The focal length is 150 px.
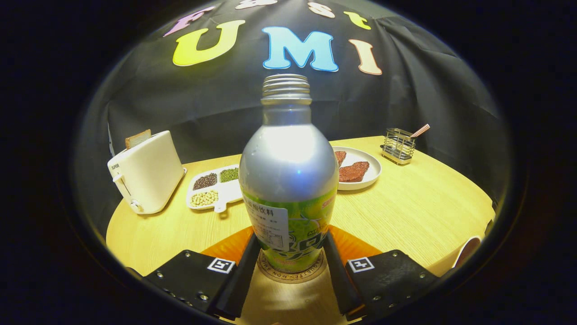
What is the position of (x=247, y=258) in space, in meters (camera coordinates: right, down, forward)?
(-0.033, 0.074, 0.084)

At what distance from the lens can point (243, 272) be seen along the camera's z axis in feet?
0.222

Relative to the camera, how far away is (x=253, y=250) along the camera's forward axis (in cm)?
10.1

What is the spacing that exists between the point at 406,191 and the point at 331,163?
285 mm

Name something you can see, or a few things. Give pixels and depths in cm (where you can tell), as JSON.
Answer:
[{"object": "white toaster", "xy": [146, 174]}, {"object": "white plate", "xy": [372, 174], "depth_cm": 30.3}, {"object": "wire holder", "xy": [398, 146]}, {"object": "orange mat", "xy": [230, 246], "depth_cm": 9.4}, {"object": "round printed coaster", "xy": [292, 277], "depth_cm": 11.5}]

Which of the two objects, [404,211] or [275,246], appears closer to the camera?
[275,246]

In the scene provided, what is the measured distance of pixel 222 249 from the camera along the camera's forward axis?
8.8 cm

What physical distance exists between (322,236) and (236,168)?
32.2 centimetres

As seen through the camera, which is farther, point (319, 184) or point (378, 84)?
point (378, 84)

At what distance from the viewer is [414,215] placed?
0.184 metres

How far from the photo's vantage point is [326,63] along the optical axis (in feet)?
1.529

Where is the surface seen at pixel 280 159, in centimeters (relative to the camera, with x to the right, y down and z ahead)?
(-0.6, -0.5, 7.0)

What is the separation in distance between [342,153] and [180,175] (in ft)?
1.518

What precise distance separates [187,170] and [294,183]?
18.48 inches

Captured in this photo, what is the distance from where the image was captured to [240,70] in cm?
39.1

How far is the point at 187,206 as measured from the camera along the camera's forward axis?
0.793 feet

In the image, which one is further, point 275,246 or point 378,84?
point 378,84

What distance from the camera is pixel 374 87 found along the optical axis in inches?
22.52
